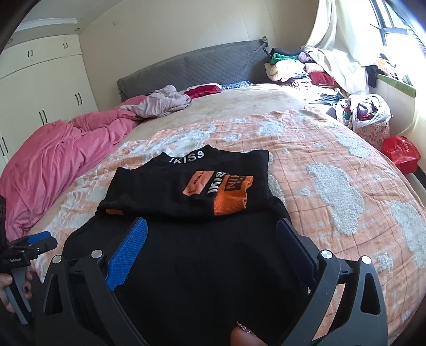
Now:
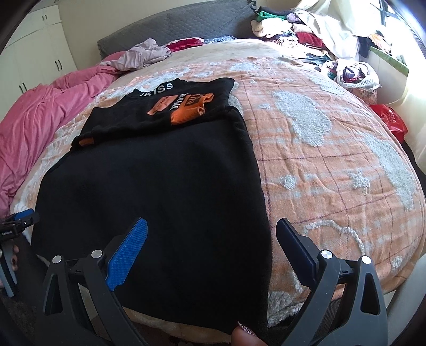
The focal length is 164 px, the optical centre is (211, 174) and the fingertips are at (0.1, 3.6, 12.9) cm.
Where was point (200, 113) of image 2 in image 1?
[244, 205]
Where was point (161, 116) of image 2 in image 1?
[201, 204]
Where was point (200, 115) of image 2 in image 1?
[245, 207]
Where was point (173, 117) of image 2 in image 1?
[215, 208]
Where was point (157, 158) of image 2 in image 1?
[204, 258]
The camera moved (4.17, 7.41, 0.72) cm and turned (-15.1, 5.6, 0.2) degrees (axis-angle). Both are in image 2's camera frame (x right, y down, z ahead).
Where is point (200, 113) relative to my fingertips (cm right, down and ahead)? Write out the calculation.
Match in image 1: (244, 205)
Lens distortion: too large to triangulate
Estimated depth: about 23.3 cm
Right of the camera: about -1.7 cm
Down from the camera: about -9.2 cm
Offset = (right, down, depth) - fingertips = (-1.7, -9.2, 23.3) - (0.1, 3.6, 12.9) = (-1.8, -12.8, 10.4) cm
If I closed now, would that point be between the fingertips? no
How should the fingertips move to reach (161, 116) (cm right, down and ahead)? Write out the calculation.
Match in image 1: (201, 204)
Lens distortion: too large to triangulate
Estimated depth: about 24.5 cm
Right of the camera: about -8.1 cm
Down from the camera: about -9.4 cm
Offset = (right, down, depth) - fingertips = (-8.1, -9.4, 24.5) - (0.1, 3.6, 12.9) = (-8.2, -13.0, 11.6) cm
If I closed now, would that point be between the fingertips? no
